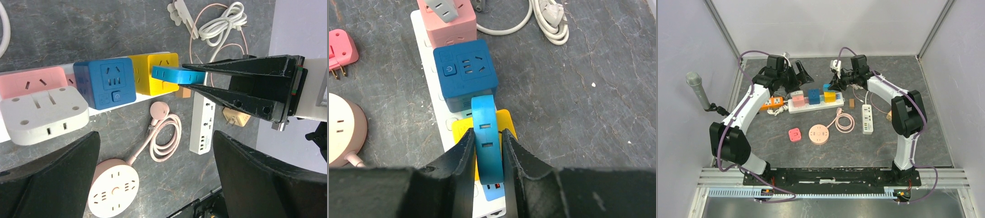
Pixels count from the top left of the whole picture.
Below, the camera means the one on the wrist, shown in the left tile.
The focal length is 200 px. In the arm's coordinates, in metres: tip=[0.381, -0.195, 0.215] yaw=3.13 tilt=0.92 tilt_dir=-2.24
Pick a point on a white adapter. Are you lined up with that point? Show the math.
White adapter: at (44, 114)
Going straight down, the gripper lands at: (96, 110)
Error right in the image ≈ -0.061 m
Error up in the image ≈ 0.011 m (measured parallel to the ground, though from here the point appears below the landing spot)
Image right, in the arm's axes = (cos(yaw), sin(yaw)) = (cos(3.13), sin(3.13)) = (-1.000, 0.012)
Image up, in the arm's axes = (-sin(yaw), cos(yaw)) = (-0.012, -1.000)
Move = error right × image right + error up × image up = -0.061 × (-1.000, 0.012) + 0.011 × (-0.012, -1.000) = (0.061, -0.012) m
New position = tip + move = (0.381, -0.195) + (0.061, -0.012) = (0.442, -0.207) m
Distance to move = √(0.061² + (-0.012)²) = 0.062 m
Lined up (within 0.02 m)? 0.062 ≥ 0.02, so no
